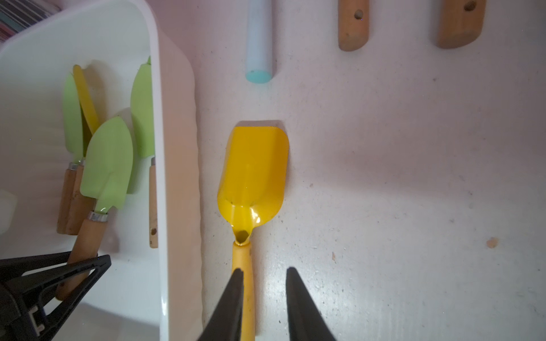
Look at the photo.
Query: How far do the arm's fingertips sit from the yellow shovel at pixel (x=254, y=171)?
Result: Around 9 centimeters.
